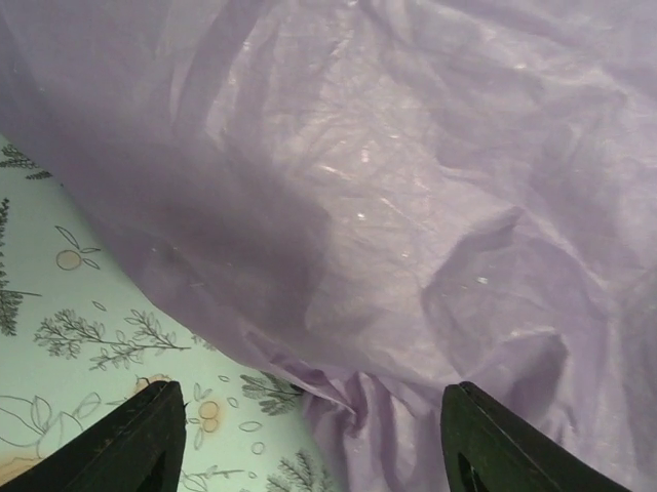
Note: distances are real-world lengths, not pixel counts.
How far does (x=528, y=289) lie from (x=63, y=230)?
169mm

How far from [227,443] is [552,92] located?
18.4 cm

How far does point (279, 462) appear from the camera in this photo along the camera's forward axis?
212mm

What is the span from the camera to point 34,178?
0.162m

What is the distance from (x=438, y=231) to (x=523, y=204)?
2.6cm

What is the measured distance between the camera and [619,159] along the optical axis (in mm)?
124

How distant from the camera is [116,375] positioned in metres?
0.172

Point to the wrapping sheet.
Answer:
[404,205]

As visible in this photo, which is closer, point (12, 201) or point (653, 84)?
point (653, 84)

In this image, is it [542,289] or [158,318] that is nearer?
[542,289]

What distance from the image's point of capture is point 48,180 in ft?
0.542

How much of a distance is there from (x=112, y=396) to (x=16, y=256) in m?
0.064

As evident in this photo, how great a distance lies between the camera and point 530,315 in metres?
0.144

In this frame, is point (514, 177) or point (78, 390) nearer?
point (514, 177)

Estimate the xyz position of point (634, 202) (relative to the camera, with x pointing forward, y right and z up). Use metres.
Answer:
(0.128, 0.086, 0.012)

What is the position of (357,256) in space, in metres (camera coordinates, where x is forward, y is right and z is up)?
(0.132, 0.008, -0.003)

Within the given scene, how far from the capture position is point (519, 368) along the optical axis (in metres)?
0.148

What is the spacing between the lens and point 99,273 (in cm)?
17.3
